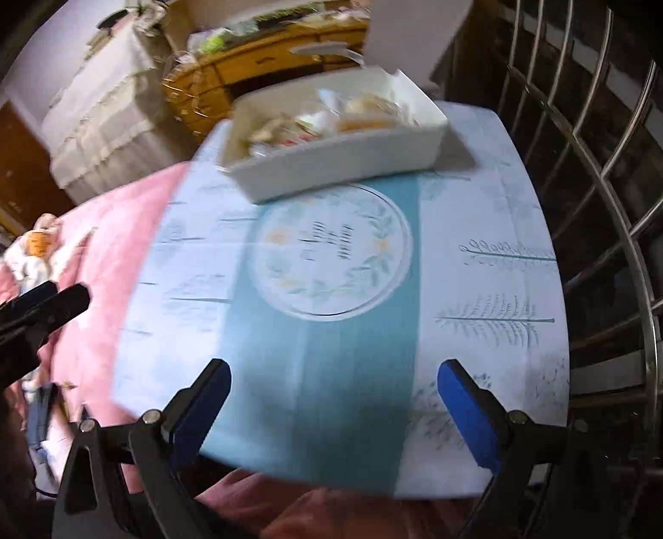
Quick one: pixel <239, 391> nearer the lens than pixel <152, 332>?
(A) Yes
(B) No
A
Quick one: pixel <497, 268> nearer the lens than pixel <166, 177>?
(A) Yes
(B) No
A
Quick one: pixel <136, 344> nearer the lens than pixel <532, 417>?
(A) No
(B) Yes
A
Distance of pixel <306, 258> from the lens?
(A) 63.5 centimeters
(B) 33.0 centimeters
B
